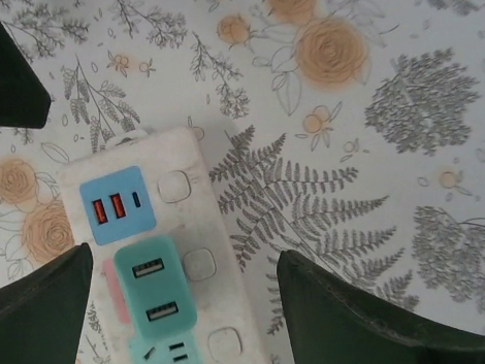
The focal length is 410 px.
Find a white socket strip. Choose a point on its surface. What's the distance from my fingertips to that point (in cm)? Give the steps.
Where the fingertips would meet: at (184, 256), depth ≈ 14.9 cm
White socket strip: at (179, 221), depth ≈ 20.8 cm
Ahead = object depth - fingertip depth = 20.8 - 14.9 = 5.9 cm
Right of the fingertips ≈ -0.3 cm
Down from the fingertips ≈ -1.1 cm
Straight-line distance = √(ahead² + right² + down²) = √(5.9² + (-0.3)² + (-1.1)²) = 6.0 cm
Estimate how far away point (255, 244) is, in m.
0.23
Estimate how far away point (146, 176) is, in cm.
21.1
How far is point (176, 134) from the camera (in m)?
0.21
